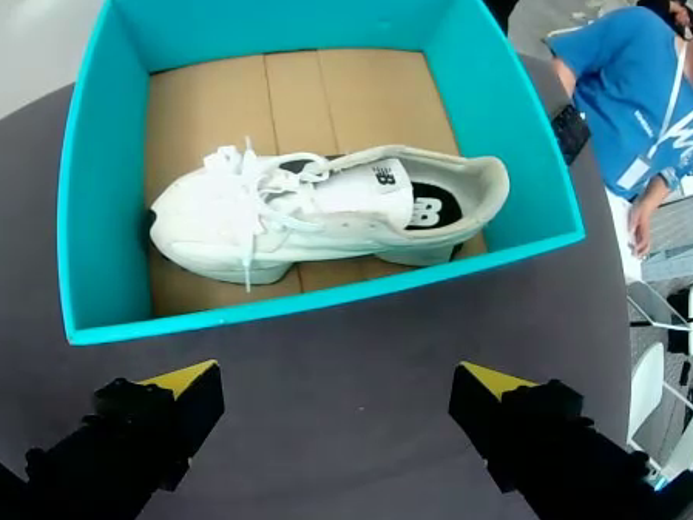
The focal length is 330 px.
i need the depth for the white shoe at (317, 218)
8 inches
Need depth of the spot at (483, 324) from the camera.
13 inches
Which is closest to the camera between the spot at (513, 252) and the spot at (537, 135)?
the spot at (513, 252)
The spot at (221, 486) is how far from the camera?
10 inches
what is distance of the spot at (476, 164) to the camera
9 inches
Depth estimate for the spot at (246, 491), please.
10 inches
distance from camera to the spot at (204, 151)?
12 inches
